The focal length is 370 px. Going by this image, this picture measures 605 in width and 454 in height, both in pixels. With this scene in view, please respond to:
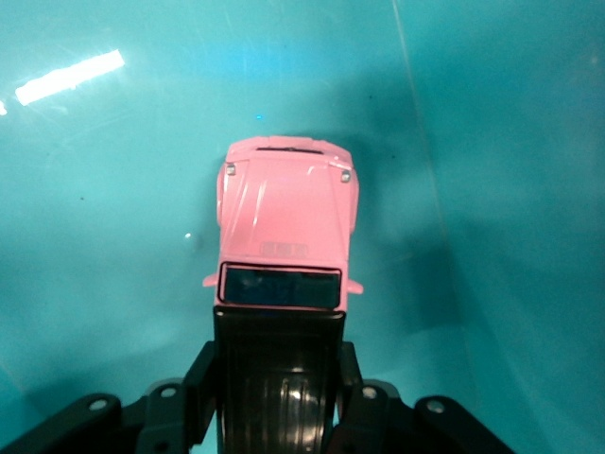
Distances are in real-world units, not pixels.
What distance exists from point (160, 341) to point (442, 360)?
0.150m

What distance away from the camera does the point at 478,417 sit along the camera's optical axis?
0.211m

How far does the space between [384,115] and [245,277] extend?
0.091m

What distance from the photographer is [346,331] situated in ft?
0.625

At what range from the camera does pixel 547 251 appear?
112 millimetres

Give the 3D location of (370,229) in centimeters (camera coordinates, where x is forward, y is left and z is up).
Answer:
(17.3, -3.1, 0.0)

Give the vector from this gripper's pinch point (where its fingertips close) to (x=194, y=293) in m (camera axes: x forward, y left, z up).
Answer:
(0.012, 0.042, 0.028)

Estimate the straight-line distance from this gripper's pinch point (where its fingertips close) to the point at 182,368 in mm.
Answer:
59

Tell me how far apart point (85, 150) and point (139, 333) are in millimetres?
89

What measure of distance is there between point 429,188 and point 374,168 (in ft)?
0.092

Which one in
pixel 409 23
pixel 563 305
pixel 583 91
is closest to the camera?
pixel 583 91

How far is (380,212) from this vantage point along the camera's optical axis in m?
0.171

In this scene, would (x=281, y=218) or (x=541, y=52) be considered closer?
(x=541, y=52)

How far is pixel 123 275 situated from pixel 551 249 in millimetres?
171

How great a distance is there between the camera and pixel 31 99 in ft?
0.468

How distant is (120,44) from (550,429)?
0.743ft

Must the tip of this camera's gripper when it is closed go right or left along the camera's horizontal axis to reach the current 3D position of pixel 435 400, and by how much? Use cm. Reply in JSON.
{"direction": "right", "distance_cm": 5.0}

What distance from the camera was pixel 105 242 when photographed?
0.164 m

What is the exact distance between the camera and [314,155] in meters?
0.125

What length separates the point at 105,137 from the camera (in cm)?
15.0

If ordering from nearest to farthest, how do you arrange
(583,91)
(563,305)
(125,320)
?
(583,91), (563,305), (125,320)

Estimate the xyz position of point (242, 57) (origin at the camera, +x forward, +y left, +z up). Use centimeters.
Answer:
(14.5, 2.5, 6.8)

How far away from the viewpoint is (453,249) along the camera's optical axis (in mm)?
173

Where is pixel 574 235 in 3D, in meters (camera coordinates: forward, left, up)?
(0.100, -0.074, -0.002)

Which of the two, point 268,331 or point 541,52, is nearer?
point 541,52

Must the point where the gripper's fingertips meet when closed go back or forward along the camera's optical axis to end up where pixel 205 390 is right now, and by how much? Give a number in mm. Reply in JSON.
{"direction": "back", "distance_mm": 32}

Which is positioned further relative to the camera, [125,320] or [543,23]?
[125,320]
